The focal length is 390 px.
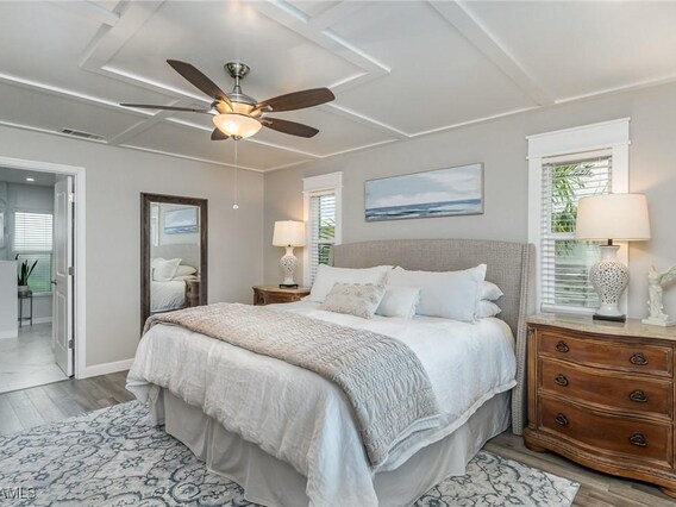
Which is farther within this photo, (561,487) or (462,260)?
(462,260)

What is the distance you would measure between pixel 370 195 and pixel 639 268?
2510mm

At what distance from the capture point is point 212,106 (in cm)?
234

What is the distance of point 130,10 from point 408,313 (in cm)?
253

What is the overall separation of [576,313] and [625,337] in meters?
0.72

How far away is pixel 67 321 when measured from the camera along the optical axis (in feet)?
13.8

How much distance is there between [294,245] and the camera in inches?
195

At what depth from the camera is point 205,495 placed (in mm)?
2181

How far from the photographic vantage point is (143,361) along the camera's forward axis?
2.87m

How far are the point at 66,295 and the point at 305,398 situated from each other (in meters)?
3.75

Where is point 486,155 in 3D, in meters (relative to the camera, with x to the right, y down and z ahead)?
(1.34, -0.89, 3.54)

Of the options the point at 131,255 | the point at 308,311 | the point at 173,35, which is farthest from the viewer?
the point at 131,255

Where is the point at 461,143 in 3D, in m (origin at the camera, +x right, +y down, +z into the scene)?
(1.16, -1.04, 3.70)

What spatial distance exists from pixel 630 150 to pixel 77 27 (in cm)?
361

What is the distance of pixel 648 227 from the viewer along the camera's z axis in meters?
2.57

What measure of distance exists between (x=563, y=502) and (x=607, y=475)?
0.49 m

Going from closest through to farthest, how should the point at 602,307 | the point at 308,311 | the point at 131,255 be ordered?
the point at 602,307 → the point at 308,311 → the point at 131,255

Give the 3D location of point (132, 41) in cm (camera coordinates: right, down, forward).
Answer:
(-116, -120, 219)

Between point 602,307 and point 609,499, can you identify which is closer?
point 609,499

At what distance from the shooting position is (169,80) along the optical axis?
2681 mm

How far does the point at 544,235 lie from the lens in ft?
10.6

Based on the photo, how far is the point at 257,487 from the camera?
2.08m

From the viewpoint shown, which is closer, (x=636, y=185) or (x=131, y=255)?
(x=636, y=185)
